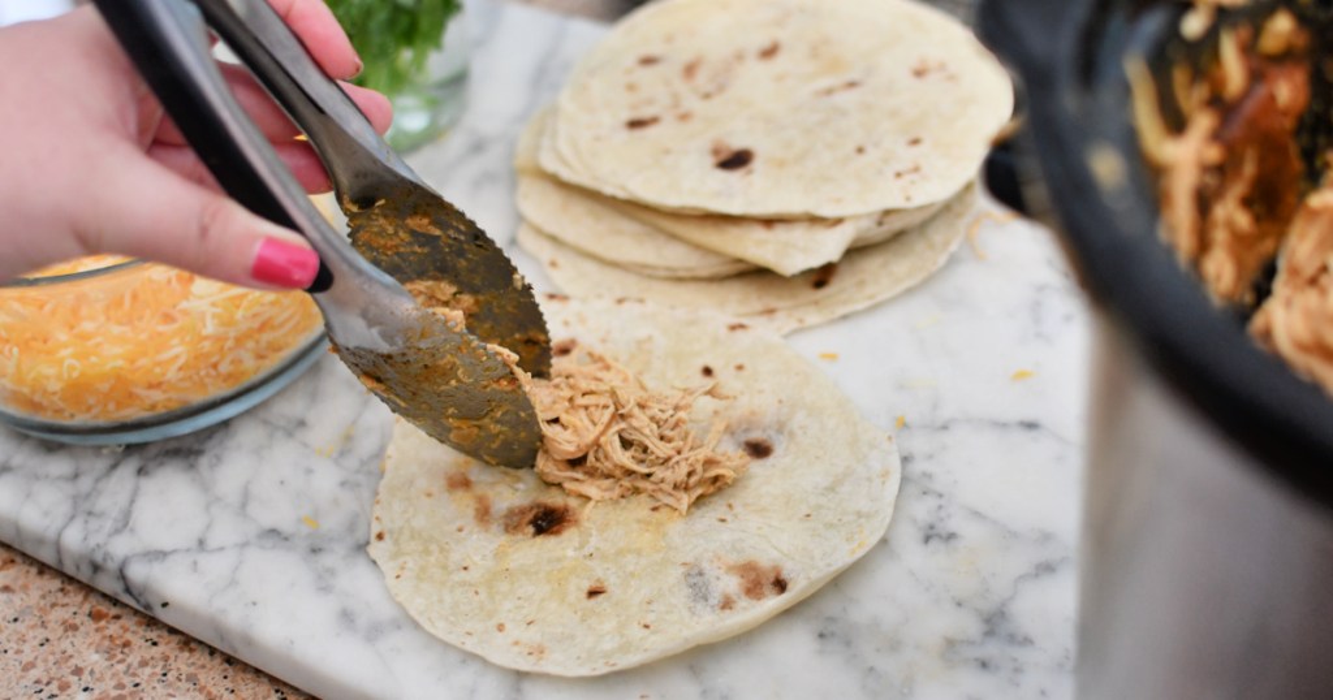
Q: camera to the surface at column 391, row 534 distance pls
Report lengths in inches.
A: Estimated at 21.4 in.
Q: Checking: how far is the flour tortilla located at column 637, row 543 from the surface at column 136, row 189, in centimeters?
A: Close to 18.1 cm.
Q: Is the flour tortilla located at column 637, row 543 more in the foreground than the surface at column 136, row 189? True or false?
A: false
